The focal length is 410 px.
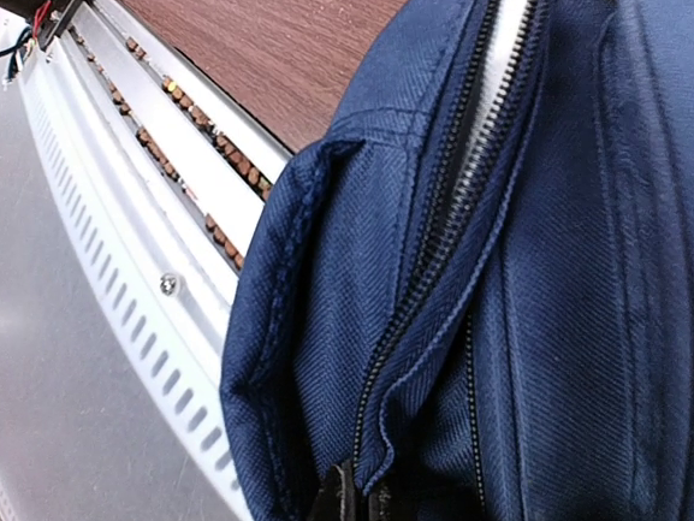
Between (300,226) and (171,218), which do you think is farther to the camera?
(171,218)

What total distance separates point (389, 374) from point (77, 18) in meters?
0.385

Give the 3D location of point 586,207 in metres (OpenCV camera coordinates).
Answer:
(0.068, -0.015, 0.102)

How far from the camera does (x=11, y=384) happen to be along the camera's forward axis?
0.831 ft

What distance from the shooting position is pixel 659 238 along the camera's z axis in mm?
98

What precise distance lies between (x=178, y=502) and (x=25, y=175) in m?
0.277

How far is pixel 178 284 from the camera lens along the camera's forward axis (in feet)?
0.563

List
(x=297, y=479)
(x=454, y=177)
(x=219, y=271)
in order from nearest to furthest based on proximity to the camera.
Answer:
(x=454, y=177) → (x=297, y=479) → (x=219, y=271)

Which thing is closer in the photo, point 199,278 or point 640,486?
point 640,486

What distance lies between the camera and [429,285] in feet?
0.287

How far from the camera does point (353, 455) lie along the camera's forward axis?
0.298 feet

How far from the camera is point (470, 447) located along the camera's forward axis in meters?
0.103

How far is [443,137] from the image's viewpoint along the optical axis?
0.270ft

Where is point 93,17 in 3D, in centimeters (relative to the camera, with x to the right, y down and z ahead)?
(-20.9, -19.8, 24.8)

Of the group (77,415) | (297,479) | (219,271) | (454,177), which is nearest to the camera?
(454,177)

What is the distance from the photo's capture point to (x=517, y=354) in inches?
3.81

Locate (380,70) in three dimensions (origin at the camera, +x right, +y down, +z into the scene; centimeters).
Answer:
(0.8, -4.6, 9.2)

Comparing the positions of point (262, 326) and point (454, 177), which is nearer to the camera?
point (454, 177)

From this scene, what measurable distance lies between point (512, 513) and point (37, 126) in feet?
1.282

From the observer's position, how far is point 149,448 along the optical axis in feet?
0.573

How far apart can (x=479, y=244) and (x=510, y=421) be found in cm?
4.8

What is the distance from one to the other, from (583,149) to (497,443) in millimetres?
89

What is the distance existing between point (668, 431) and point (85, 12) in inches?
17.60
